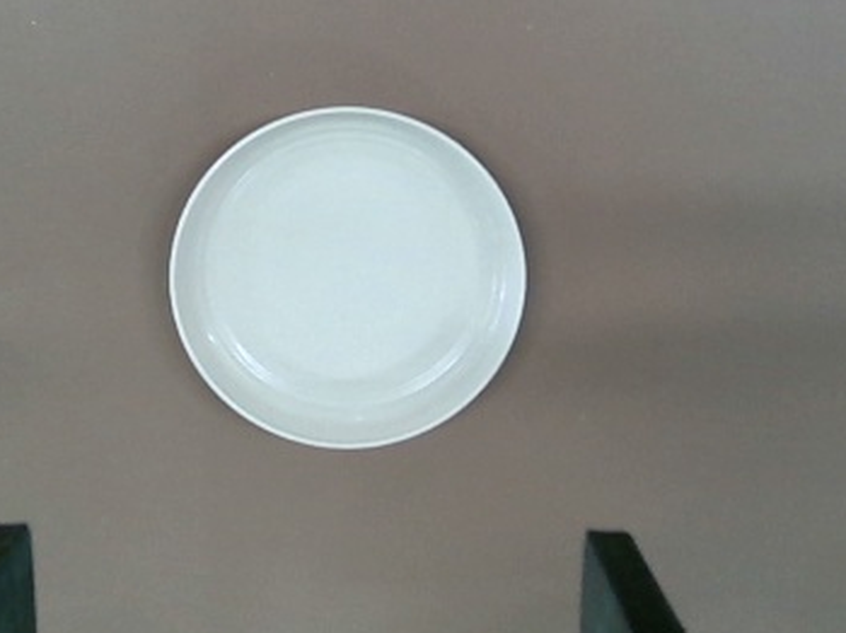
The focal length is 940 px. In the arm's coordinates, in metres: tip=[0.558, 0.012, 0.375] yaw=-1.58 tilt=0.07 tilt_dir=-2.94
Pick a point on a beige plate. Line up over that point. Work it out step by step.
Beige plate: pixel (346, 279)
Where the gripper would land: (342, 195)
Error right in the picture ≈ 0.002 m
Error up in the picture ≈ -0.050 m
Picture right, in the arm's axes = (cos(yaw), sin(yaw)) = (cos(-1.58), sin(-1.58)) = (-0.009, -1.000)
Picture up, in the arm's axes = (-sin(yaw), cos(yaw)) = (1.000, -0.009)
Move = error right × picture right + error up × picture up = 0.002 × (-0.009, -1.000) + (-0.050) × (1.000, -0.009) = (-0.050, -0.002) m
New position = tip + move = (0.558, 0.012) + (-0.050, -0.002) = (0.508, 0.010) m
Length of the move = √((-0.050)² + (-0.002)²) = 0.050 m
Lined up already (within 0.02 m)? 0.050 ≥ 0.02, so no
